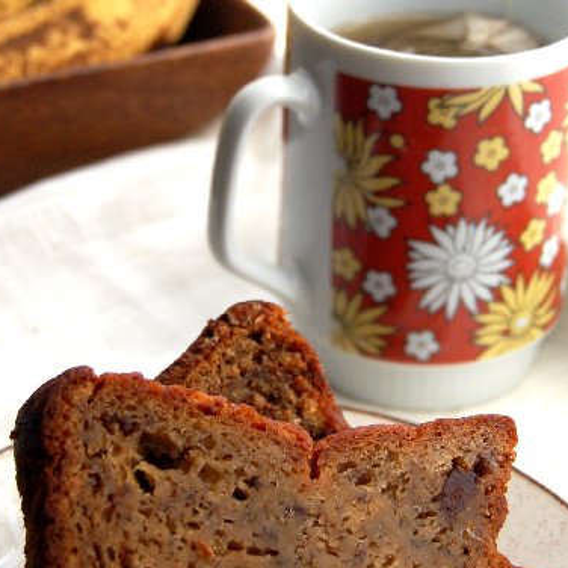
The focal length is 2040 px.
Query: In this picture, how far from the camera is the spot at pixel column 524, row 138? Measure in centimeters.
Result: Its depth is about 52.4 centimeters.
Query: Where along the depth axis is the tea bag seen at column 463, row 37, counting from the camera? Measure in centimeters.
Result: Maybe 54.5 centimeters.
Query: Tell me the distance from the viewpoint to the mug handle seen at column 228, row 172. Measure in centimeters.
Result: 54.4 centimeters.
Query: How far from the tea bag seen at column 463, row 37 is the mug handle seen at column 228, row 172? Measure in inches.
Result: Around 2.9 inches, point to point.
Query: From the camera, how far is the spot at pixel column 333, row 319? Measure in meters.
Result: 0.556 meters, roughly.
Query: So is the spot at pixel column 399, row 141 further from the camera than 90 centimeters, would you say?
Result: no
